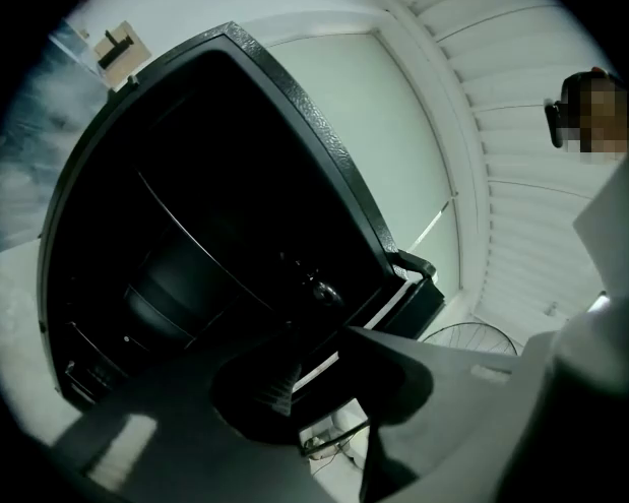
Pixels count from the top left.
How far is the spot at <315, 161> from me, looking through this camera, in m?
0.11 m
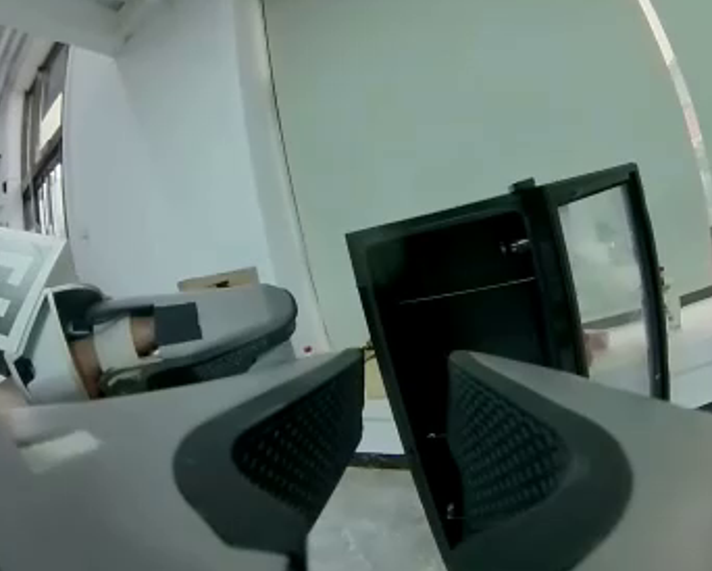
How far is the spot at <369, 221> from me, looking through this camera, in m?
1.23 m
